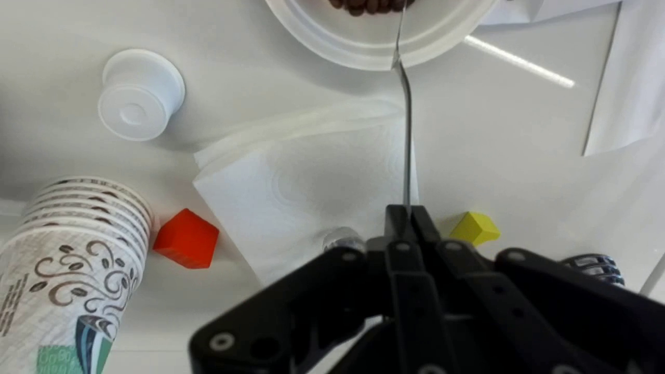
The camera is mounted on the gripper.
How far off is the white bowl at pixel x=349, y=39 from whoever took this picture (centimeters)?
23.4 centimeters
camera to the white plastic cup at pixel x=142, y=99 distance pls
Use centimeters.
22.2 centimeters
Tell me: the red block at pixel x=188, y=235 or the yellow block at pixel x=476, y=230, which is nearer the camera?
The red block
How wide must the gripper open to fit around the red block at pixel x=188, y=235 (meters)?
0.049 meters
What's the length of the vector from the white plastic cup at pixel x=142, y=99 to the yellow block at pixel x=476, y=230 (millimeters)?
332 millimeters
